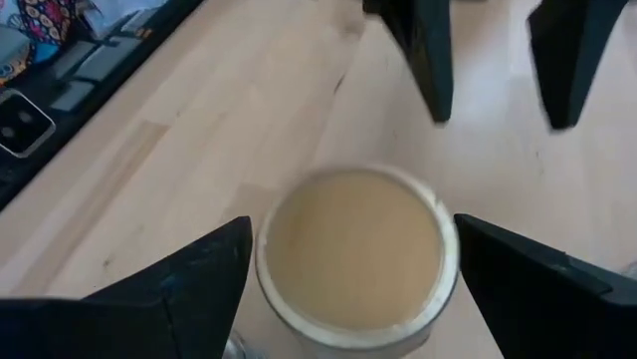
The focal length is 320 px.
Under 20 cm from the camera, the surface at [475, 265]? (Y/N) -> Y
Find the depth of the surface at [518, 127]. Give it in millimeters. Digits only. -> 248
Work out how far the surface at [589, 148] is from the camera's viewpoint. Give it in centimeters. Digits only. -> 22.9
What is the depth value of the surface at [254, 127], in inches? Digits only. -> 11.2
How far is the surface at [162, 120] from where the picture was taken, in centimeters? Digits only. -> 30.5
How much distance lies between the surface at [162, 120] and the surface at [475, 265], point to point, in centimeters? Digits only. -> 29.8
